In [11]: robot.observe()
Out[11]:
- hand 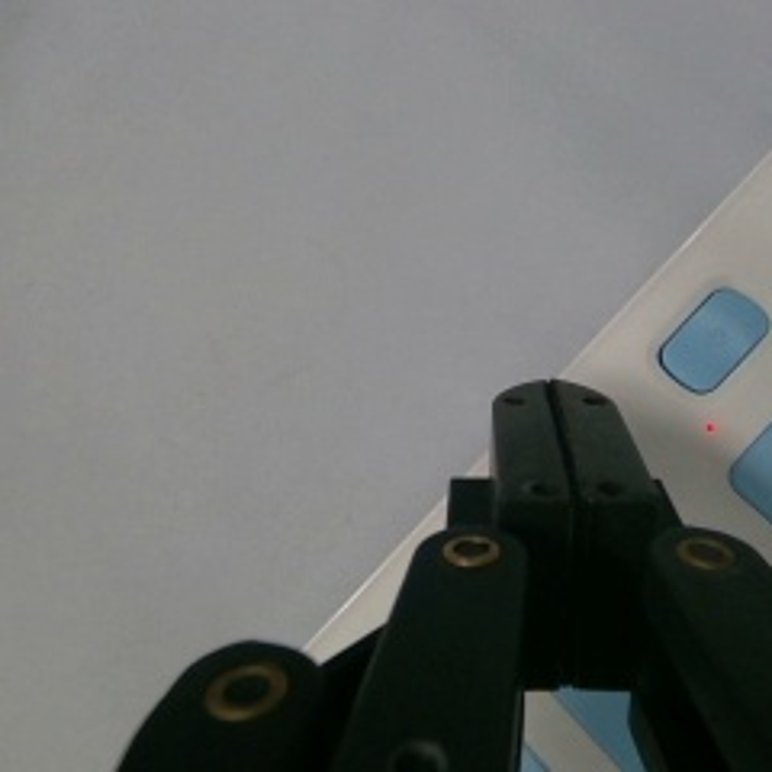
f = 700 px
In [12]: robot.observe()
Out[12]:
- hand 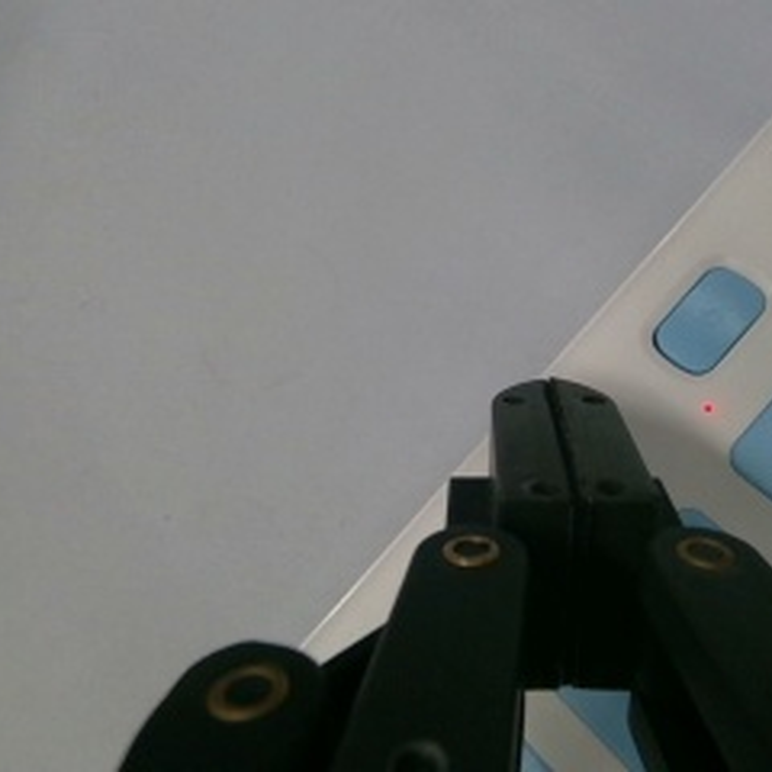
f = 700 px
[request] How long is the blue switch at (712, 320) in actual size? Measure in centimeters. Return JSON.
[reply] {"value_cm": 1.8}
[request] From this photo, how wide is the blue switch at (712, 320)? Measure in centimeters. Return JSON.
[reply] {"value_cm": 1.1}
